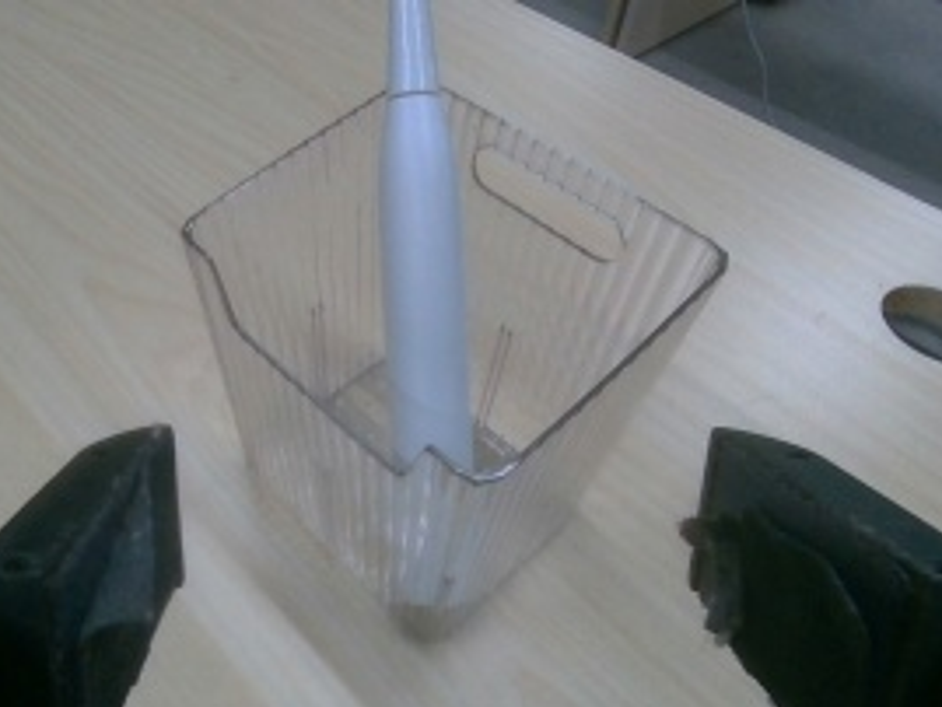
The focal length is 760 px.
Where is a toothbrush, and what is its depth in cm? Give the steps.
Position in the image: (421, 299)
Endpoints: (383, 238), (460, 234)
Size in the image = √((460 − 383)² + (238 − 234)²) = 77 px
Actual size ≈ 2.2 cm
Depth = focal length × actual size ÷ size in the image = 760 × 2.2 ÷ 77 = 21.7 cm
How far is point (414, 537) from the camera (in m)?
0.192
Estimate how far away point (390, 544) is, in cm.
20.8
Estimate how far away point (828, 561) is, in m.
0.075
